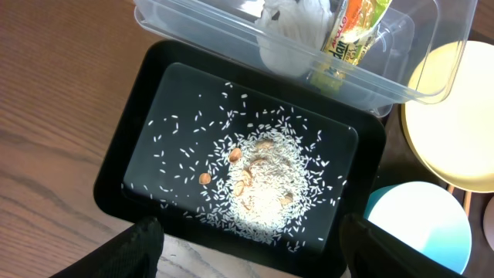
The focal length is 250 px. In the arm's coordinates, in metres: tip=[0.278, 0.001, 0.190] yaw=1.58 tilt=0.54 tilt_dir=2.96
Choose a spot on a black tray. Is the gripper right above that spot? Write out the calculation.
Black tray: at (184, 72)
Spot straight below the gripper: (228, 180)
Gap right in the image: about -0.054 m
Gap up in the image: about 0.125 m
Image right, in the arm's axes = (cos(yaw), sin(yaw)) = (cos(1.58), sin(1.58)) = (-0.009, 1.000)
Image up, in the arm's axes = (-sin(yaw), cos(yaw)) = (-1.000, -0.009)
Move = gap right * image right + gap up * image up = -0.054 * (-0.009, 1.000) + 0.125 * (-1.000, -0.009) = (-0.125, -0.055) m
Target = tip + move = (0.278, 0.001) + (-0.125, -0.055) = (0.153, -0.054) m
Length of the move = sqrt((-0.125)^2 + (-0.055)^2) = 0.137 m
Lined up (within 0.02 m)? 0.137 >= 0.02, so no
